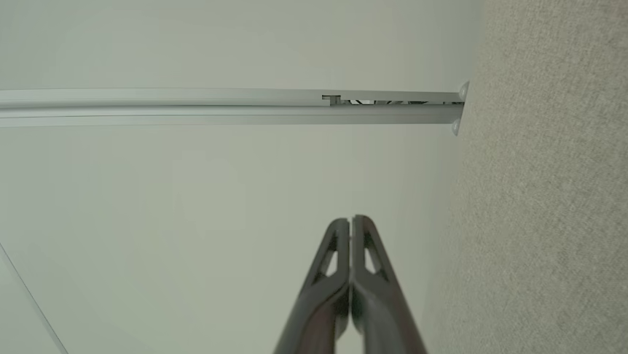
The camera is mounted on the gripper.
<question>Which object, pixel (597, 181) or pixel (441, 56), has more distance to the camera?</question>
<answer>pixel (441, 56)</answer>
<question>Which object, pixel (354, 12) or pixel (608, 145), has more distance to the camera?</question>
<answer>pixel (354, 12)</answer>
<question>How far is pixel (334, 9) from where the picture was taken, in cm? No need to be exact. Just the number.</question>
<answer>57</answer>
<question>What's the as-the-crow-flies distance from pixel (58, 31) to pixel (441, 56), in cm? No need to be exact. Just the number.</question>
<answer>63</answer>
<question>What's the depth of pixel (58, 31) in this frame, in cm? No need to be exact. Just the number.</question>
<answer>61</answer>
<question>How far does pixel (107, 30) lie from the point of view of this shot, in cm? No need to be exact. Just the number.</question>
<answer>60</answer>
